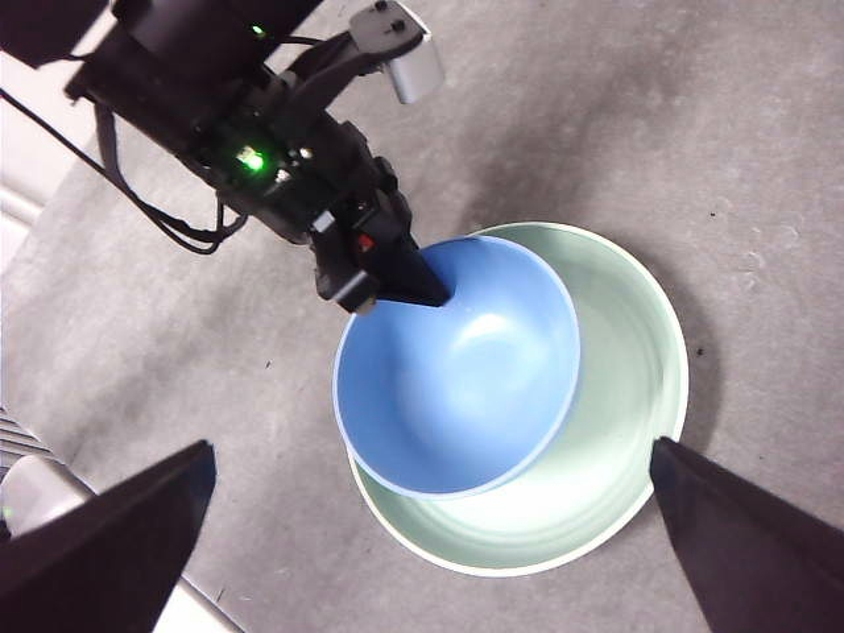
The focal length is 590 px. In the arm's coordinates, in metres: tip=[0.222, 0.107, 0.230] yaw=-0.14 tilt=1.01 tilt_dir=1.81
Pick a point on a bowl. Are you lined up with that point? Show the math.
Bowl: pixel (455, 363)
Where the gripper would land if it went straight down: (652, 579)
Gap right in the picture ≈ -0.089 m
Gap up in the picture ≈ 0.122 m
Picture right, in the arm's axes = (cos(yaw), sin(yaw)) = (cos(-0.14), sin(-0.14)) = (0.990, -0.140)
Picture up, in the arm's axes = (-sin(yaw), cos(yaw)) = (0.140, 0.990)
Move = gap right × picture right + gap up × picture up = -0.089 × (0.990, -0.140) + 0.122 × (0.140, 0.990) = (-0.071, 0.133) m
Goal = tip + move = (0.222, 0.107) + (-0.071, 0.133) = (0.151, 0.240) m
Length of the move = √((-0.071)² + 0.133²) = 0.151 m
Lined up (within 0.02 m)? 0.151 ≥ 0.02, so no
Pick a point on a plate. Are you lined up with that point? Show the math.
Plate: pixel (633, 397)
Where the gripper would land if it went straight down: (652, 579)
Gap right in the picture ≈ 0.008 m, ignoring height (the point only appears left of the landing spot because of the viewpoint)
Gap up in the picture ≈ 0.088 m
Picture right, in the arm's axes = (cos(yaw), sin(yaw)) = (cos(-0.14), sin(-0.14)) = (0.990, -0.140)
Picture up, in the arm's axes = (-sin(yaw), cos(yaw)) = (0.140, 0.990)
Move = gap right × picture right + gap up × picture up = 0.008 × (0.990, -0.140) + 0.088 × (0.140, 0.990) = (0.020, 0.086) m
Goal = tip + move = (0.222, 0.107) + (0.020, 0.086) = (0.242, 0.193) m
Length of the move = √(0.020² + 0.086²) = 0.088 m
Lined up (within 0.02 m)? 0.088 ≥ 0.02, so no
